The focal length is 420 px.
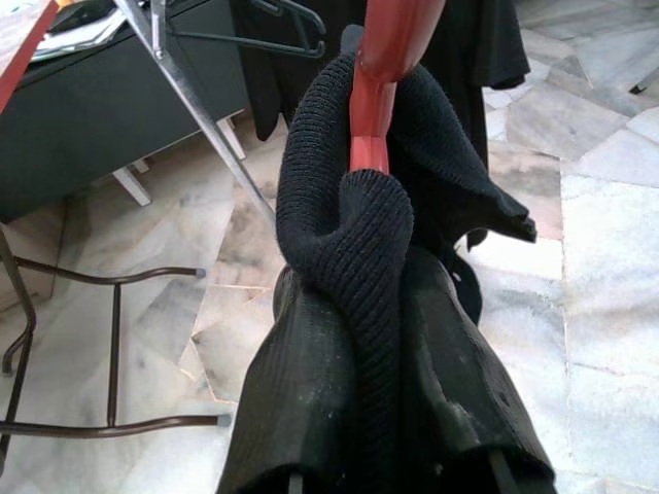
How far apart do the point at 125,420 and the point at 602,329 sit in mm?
1057

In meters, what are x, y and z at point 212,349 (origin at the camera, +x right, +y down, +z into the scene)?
(-0.294, 0.248, 1.041)

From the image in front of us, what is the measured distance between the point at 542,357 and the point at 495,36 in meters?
0.609

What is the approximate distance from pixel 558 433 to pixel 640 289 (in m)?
0.355

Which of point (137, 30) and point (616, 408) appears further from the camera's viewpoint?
point (616, 408)

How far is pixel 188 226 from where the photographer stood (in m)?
1.383

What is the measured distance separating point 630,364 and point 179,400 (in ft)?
3.080

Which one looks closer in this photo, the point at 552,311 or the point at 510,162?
the point at 552,311

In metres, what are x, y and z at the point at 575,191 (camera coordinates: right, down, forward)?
(0.608, -0.145, 1.036)

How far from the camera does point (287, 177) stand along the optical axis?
90 millimetres

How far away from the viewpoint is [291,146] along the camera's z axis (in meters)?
0.092

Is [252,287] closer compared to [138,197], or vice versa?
[252,287]

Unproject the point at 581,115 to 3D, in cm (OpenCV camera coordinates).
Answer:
(72.1, -38.7, 119.5)

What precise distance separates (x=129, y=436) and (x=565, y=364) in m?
0.943

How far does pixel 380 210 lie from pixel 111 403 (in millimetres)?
987

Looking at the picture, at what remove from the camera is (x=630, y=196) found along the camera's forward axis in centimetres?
98.4

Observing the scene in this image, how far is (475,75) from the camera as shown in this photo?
53.5 cm

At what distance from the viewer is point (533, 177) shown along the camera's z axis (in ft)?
3.613

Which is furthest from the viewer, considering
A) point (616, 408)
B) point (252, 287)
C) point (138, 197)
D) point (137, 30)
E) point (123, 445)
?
point (138, 197)

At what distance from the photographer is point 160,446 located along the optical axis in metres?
0.915

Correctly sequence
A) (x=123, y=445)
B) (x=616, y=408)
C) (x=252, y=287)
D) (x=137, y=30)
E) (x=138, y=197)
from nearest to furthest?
1. (x=137, y=30)
2. (x=616, y=408)
3. (x=123, y=445)
4. (x=252, y=287)
5. (x=138, y=197)

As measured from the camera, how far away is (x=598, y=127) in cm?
114.9

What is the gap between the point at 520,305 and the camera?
0.895 meters
